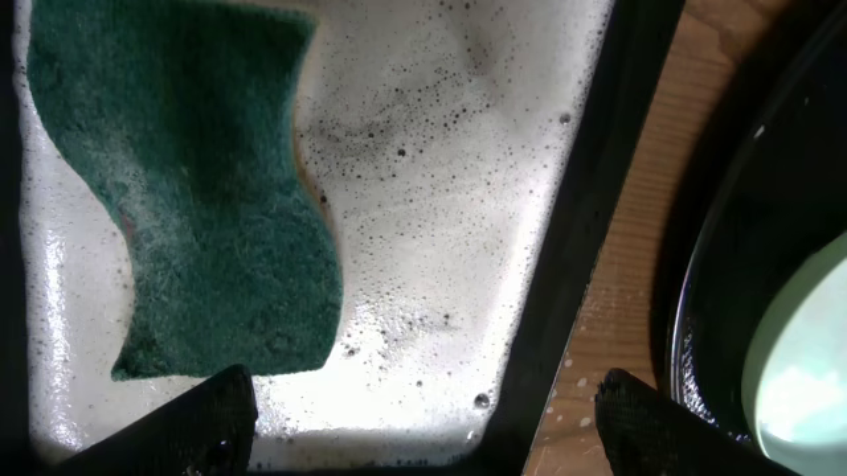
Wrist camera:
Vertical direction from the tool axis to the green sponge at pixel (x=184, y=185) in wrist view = up
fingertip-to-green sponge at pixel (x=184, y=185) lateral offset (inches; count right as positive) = -3.0
